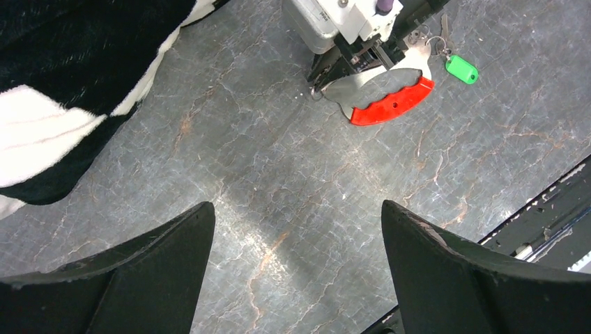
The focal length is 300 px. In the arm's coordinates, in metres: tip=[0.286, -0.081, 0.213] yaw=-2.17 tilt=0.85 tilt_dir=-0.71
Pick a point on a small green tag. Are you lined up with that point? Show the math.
Small green tag: at (461, 69)
Spot straight below the gripper: (275, 177)
Offset right in the picture ≈ 0.234 m
Offset up in the picture ≈ 0.134 m
Picture right, in the arm's axes = (cos(yaw), sin(yaw)) = (cos(-2.17), sin(-2.17)) = (-0.564, -0.826)
Picture up, in the arm's axes = (-sin(yaw), cos(yaw)) = (0.826, -0.564)
Move = offset right × picture right + offset up × picture up = 0.234 × (-0.564, -0.826) + 0.134 × (0.826, -0.564) = (-0.021, -0.269) m
Goal = tip + move = (0.286, -0.081) + (-0.021, -0.269) = (0.265, -0.350) m
Length of the move = √((-0.021)² + (-0.269)²) = 0.270 m
Lined up (within 0.02 m)? 0.270 ≥ 0.02, so no
